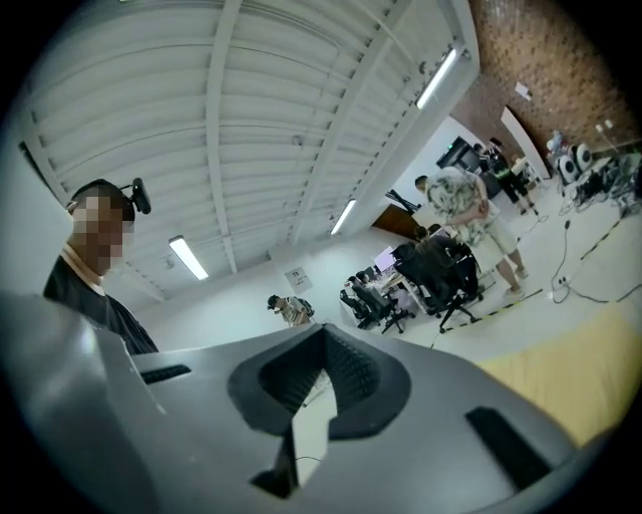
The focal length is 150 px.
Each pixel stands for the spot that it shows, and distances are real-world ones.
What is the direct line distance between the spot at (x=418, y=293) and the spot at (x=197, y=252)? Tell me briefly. ~3.90 metres
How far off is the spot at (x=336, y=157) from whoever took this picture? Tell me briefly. Approximately 2.40 metres.
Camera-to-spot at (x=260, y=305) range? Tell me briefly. About 3.11 metres from the camera.
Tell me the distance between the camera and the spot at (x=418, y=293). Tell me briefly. Its depth is about 2.22 metres.
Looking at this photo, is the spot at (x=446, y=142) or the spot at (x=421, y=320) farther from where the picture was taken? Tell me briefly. Farther: the spot at (x=446, y=142)
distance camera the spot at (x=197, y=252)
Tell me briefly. Somewhere near 2.28 metres.
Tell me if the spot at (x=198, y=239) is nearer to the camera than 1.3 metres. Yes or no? no
